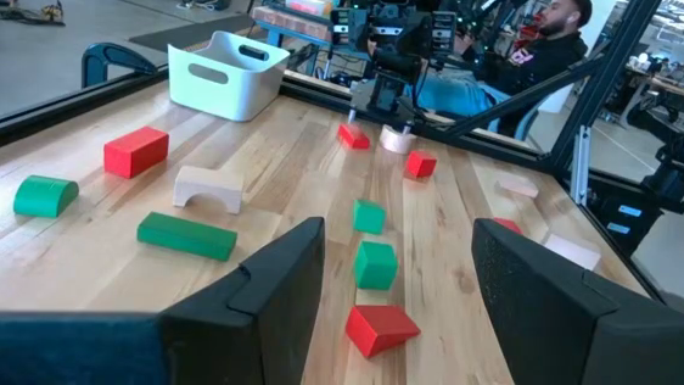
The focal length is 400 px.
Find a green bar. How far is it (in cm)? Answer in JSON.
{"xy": [168, 232], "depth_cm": 32.4}
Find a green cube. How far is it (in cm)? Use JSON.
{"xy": [376, 261], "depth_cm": 34.6}
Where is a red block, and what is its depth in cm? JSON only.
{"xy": [136, 151], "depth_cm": 39.2}
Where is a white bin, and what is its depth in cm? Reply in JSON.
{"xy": [225, 76], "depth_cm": 57.9}
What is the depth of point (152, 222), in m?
0.328
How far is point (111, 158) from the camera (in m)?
0.385
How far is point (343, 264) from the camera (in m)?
0.372
